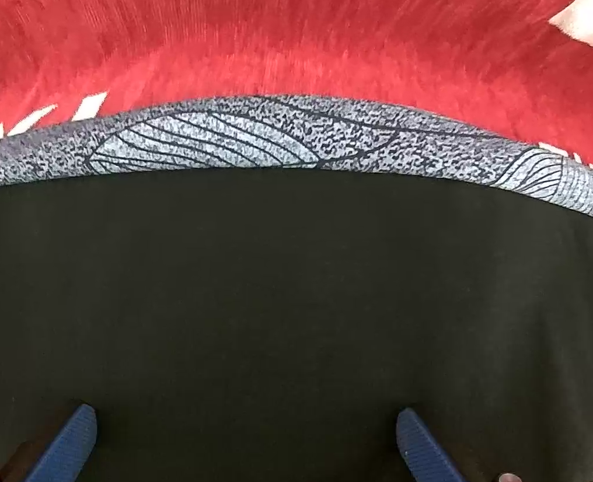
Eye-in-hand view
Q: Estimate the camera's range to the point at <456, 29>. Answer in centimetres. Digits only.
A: 15.6
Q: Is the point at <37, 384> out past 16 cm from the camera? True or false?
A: false
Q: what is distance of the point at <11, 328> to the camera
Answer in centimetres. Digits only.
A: 10.4
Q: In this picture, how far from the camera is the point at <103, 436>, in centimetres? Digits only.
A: 9.4
